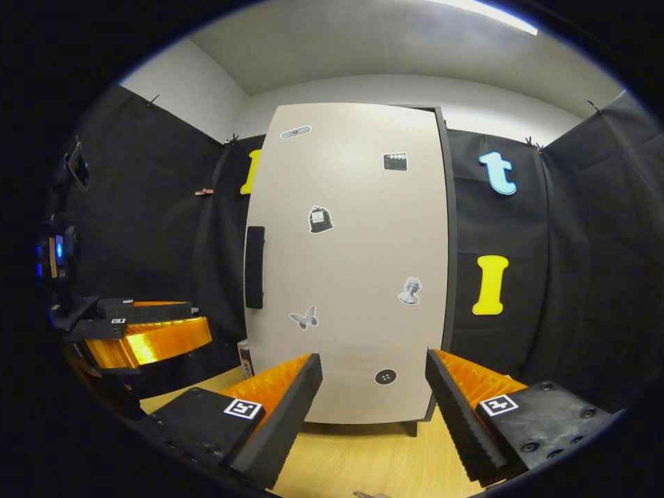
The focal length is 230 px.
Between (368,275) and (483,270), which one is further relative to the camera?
(483,270)

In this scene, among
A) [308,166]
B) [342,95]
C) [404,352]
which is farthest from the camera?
[342,95]

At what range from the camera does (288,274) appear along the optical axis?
39.7cm

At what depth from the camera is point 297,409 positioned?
0.09 metres

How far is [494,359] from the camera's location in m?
0.73

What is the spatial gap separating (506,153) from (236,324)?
5.666 feet

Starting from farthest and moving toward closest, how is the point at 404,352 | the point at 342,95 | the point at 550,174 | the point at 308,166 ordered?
the point at 342,95, the point at 550,174, the point at 308,166, the point at 404,352

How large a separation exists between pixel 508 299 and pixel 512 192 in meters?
0.58

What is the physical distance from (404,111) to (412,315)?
1.587 ft

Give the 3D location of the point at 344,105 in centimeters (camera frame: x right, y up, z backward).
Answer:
(1.2, 37.2, -40.8)

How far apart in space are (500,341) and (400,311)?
84.4 cm

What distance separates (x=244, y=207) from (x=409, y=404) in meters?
1.14

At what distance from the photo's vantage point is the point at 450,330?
0.33 meters

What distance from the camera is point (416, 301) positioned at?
35.2 centimetres

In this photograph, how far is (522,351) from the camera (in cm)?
68.1

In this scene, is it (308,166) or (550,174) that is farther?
(550,174)

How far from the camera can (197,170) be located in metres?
1.06

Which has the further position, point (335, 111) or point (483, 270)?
point (483, 270)

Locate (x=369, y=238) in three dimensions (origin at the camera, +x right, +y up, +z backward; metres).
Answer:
(0.065, 0.021, -0.378)

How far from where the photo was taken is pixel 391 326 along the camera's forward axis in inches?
14.13

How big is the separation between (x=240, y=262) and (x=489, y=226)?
1192 mm

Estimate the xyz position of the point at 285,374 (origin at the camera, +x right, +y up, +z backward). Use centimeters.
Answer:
(-3.1, -8.3, -11.1)

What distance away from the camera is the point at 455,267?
334 millimetres
